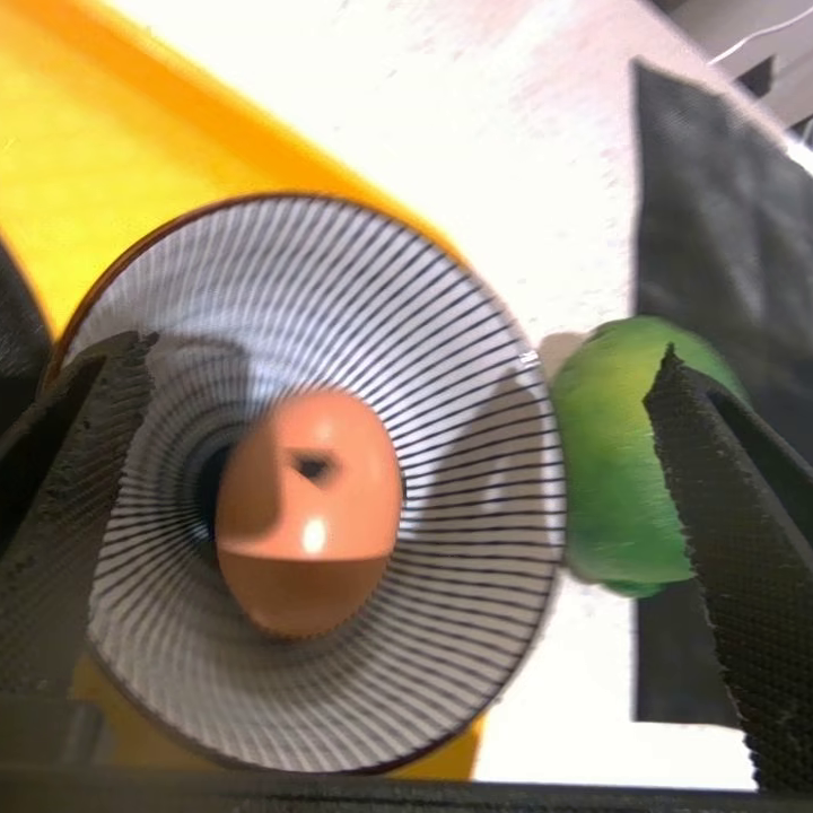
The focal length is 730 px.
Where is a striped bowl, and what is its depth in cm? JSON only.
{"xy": [471, 513], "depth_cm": 17.3}
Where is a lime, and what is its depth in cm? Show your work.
Pixel: (609, 452)
Opposite edges: (639, 316), (669, 584)
Apparent size = sqrt((669 - 639)^2 + (584 - 316)^2) = 270 px
Actual size ≈ 8.0 cm
Distance = focal length * actual size / apparent size = 730 * 8.0 / 270 = 21.6 cm
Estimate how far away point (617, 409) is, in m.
0.204
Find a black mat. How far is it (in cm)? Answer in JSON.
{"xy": [780, 283], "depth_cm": 34.4}
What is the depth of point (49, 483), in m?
0.085
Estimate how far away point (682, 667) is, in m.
0.262
